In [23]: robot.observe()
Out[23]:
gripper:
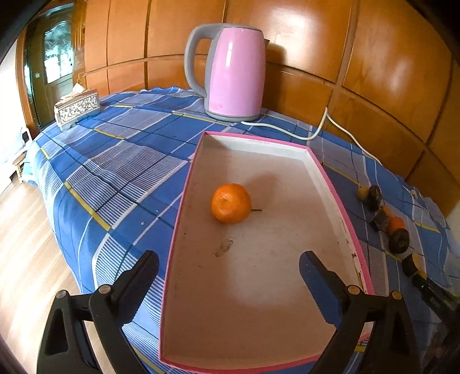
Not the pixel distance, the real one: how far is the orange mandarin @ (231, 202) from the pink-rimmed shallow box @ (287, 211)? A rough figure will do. 83 mm
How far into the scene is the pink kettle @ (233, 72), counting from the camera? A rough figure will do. 306 mm
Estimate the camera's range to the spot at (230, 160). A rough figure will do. 270 mm
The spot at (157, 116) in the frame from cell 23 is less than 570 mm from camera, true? yes
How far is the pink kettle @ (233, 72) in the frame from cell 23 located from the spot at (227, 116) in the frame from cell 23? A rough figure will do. 108 mm
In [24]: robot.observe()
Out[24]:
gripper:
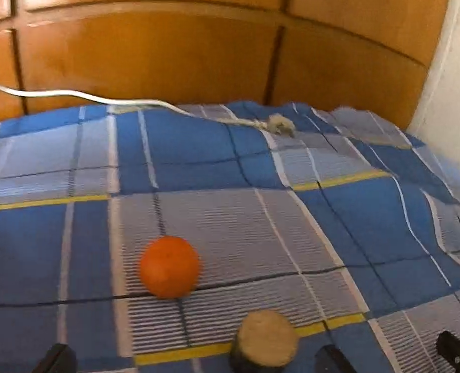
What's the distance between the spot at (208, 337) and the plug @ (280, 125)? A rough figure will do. 298 mm
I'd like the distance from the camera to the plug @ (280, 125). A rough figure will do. 399 mm
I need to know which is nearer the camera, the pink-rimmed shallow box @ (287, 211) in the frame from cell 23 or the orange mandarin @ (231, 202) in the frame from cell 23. the orange mandarin
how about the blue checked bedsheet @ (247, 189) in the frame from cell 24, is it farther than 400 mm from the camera no
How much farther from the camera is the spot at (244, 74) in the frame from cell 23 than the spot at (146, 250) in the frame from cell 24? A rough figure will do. 130 mm
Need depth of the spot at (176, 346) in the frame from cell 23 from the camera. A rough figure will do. 99 mm
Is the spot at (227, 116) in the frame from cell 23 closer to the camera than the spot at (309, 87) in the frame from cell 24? yes
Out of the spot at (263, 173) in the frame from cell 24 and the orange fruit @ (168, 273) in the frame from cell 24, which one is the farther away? the spot at (263, 173) in the frame from cell 24
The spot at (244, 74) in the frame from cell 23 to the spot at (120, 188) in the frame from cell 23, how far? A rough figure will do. 330 mm
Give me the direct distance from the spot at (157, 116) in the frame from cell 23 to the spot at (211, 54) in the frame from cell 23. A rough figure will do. 209 mm
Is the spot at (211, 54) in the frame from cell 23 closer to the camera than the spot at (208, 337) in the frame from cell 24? no
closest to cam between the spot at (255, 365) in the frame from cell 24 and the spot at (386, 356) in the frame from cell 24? the spot at (255, 365) in the frame from cell 24
